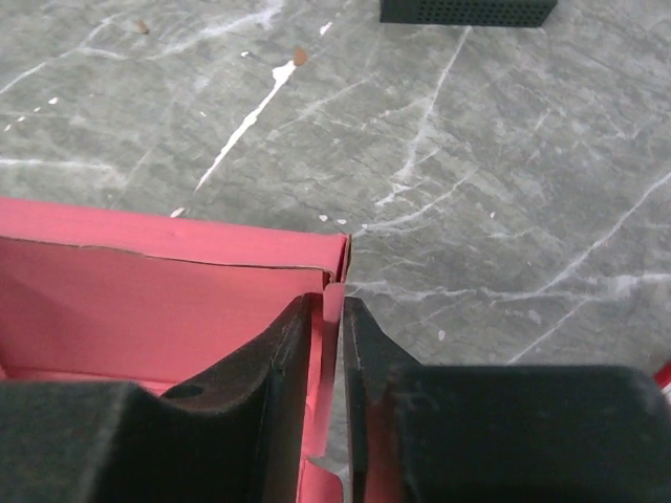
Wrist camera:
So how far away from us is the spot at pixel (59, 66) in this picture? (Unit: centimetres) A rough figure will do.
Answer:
Roughly 27 centimetres from the viewpoint.
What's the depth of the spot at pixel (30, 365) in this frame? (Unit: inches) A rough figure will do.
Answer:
It's roughly 7 inches from the lens.
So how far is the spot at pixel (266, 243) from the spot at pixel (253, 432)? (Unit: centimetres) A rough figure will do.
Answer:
Roughly 8 centimetres in a straight line.
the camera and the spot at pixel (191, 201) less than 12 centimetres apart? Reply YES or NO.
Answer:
NO
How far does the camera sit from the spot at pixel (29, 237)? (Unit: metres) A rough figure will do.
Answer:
It's roughly 0.12 metres from the lens.
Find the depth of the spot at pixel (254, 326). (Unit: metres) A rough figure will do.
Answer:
About 0.16 metres.
